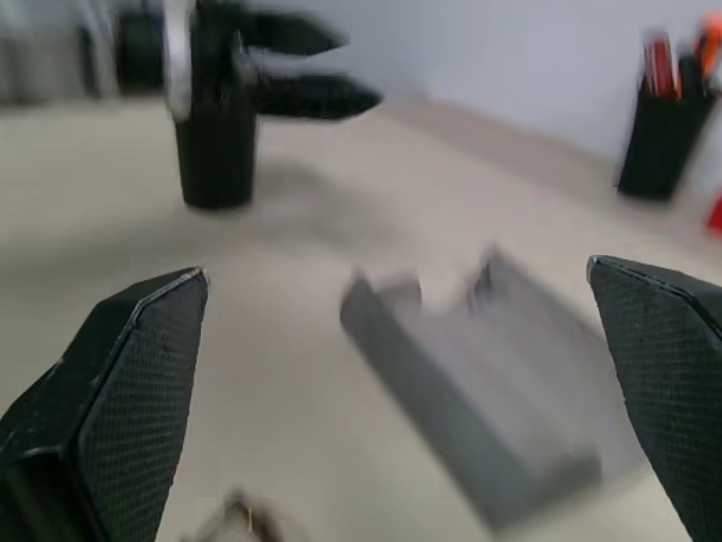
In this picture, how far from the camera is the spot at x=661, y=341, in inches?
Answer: Close to 3 in.
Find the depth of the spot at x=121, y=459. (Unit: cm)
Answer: The spot at x=121, y=459 sits about 6 cm away.
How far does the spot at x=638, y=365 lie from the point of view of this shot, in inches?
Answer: Close to 3 in.
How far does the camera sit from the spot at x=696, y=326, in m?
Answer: Approximately 0.07 m.
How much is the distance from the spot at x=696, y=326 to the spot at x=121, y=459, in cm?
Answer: About 7 cm apart.
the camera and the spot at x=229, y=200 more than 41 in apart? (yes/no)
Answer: no
